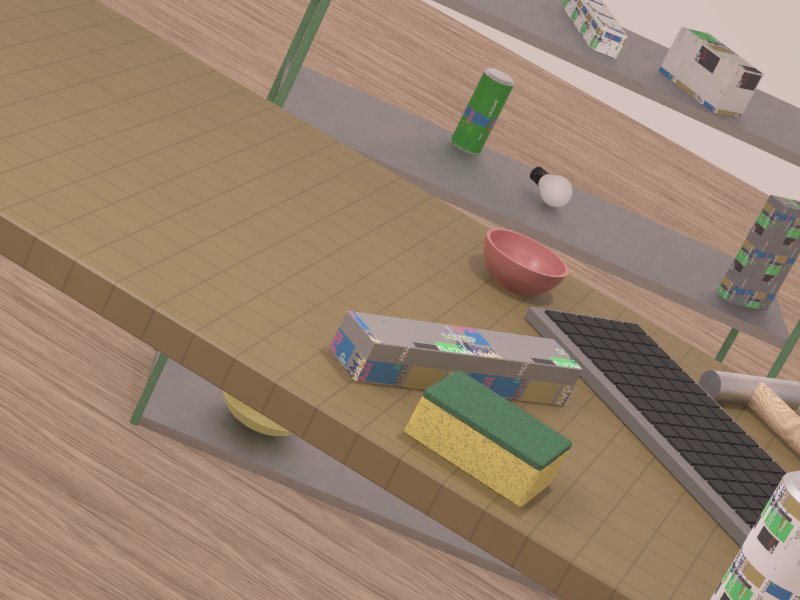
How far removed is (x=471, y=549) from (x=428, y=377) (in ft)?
6.283

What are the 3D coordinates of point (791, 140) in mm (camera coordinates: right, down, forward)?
(593, -241, 3323)

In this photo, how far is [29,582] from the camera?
295.4 cm

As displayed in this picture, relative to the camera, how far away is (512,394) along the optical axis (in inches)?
68.22

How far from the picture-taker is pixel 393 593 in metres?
3.356

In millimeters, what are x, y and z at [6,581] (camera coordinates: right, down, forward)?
(-526, 376, 2933)

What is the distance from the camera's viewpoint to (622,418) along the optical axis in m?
1.794

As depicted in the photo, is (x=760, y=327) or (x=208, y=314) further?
(x=760, y=327)

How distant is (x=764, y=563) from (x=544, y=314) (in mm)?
443

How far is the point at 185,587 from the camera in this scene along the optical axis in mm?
3113

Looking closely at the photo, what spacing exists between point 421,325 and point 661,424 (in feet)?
0.755

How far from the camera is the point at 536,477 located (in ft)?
5.124

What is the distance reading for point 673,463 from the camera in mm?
1743

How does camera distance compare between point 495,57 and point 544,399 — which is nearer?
point 544,399

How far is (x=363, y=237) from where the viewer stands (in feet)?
6.258

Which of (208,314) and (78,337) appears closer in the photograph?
(208,314)

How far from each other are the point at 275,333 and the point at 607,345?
1.177 feet
